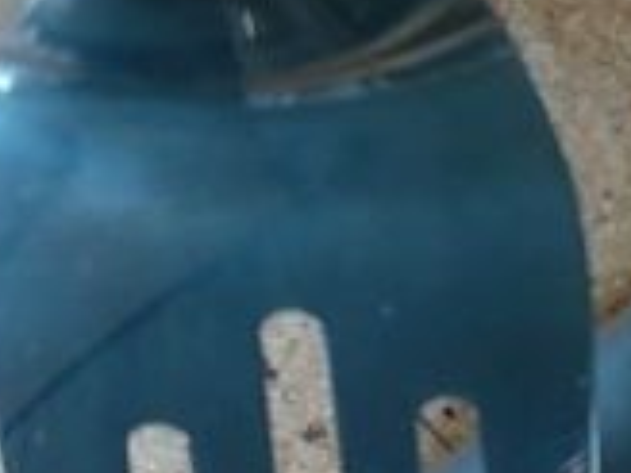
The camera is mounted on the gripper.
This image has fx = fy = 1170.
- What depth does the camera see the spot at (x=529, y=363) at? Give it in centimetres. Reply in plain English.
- Depth: 8.5 centimeters.
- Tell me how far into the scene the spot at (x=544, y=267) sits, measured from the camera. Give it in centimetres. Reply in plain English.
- It's about 8.3 centimeters away.
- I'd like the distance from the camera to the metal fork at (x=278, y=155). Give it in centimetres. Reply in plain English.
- Depth: 8.0 centimeters.
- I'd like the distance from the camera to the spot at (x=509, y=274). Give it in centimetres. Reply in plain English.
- Depth: 8.3 centimeters.
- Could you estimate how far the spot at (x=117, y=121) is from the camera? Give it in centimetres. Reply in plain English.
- About 8.0 centimeters.
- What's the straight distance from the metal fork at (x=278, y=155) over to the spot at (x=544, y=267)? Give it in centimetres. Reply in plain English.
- roughly 2.0 centimeters
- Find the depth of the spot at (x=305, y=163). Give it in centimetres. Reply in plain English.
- Approximately 8.0 centimeters.
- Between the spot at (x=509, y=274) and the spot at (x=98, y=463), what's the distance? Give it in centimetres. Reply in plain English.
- About 3.2 centimeters, straight-line.
